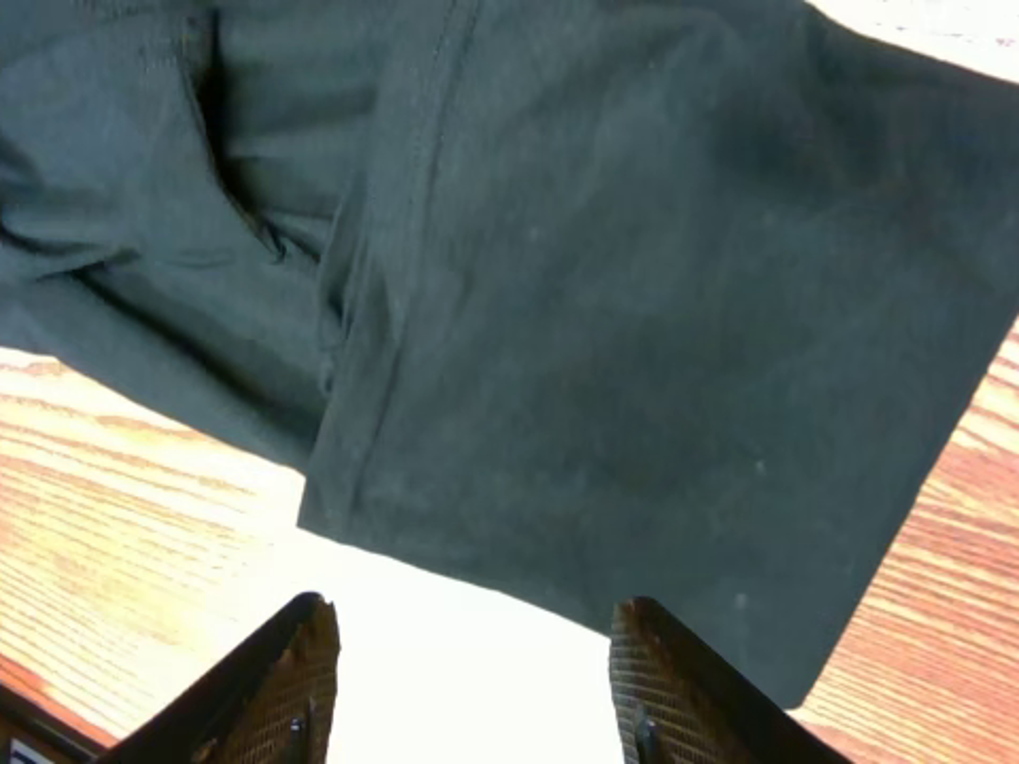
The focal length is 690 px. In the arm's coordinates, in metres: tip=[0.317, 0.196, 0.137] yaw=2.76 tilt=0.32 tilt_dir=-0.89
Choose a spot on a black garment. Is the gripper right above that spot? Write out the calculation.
Black garment: pixel (644, 308)
Spot straight below the gripper: (596, 371)
Gap right in the picture ≈ 0.015 m
Gap up in the picture ≈ 0.022 m
Picture right, in the arm's axes = (cos(yaw), sin(yaw)) = (cos(2.76), sin(2.76)) = (-0.928, 0.372)
Picture up, in the arm's axes = (-sin(yaw), cos(yaw)) = (-0.372, -0.928)
Move = gap right × picture right + gap up × picture up = 0.015 × (-0.928, 0.372) + 0.022 × (-0.372, -0.928) = (-0.022, -0.015) m
New position = tip + move = (0.317, 0.196) + (-0.022, -0.015) = (0.295, 0.181) m
Length of the move = √((-0.022)² + (-0.015)²) = 0.027 m
Lined up (within 0.02 m)? 0.027 ≥ 0.02, so no
